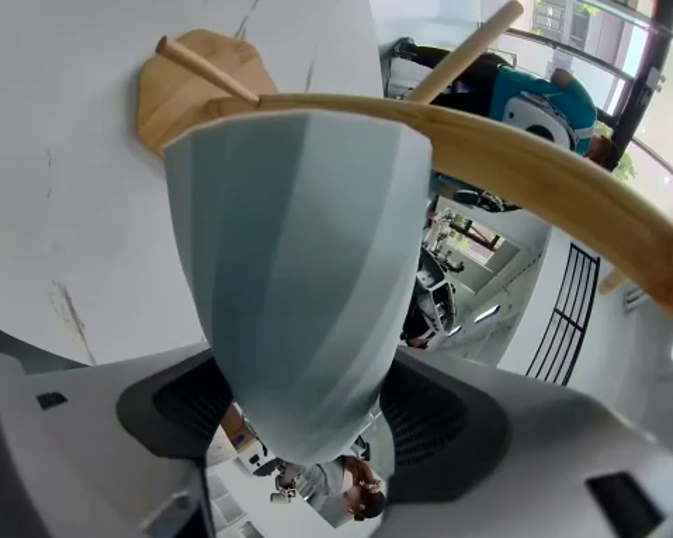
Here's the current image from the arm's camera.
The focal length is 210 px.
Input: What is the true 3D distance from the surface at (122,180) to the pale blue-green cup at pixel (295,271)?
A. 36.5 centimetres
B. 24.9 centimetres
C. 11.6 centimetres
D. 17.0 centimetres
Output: B. 24.9 centimetres
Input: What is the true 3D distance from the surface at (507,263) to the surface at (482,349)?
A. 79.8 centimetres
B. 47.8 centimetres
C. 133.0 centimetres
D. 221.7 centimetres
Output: D. 221.7 centimetres
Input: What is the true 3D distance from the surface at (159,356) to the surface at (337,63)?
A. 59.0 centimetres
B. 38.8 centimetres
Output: B. 38.8 centimetres
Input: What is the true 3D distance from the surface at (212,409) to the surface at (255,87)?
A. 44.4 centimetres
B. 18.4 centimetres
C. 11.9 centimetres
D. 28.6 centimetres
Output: D. 28.6 centimetres
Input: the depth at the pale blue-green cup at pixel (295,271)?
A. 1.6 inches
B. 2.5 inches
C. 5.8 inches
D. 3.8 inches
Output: A. 1.6 inches
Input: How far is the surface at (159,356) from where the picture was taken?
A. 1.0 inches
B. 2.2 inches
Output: B. 2.2 inches
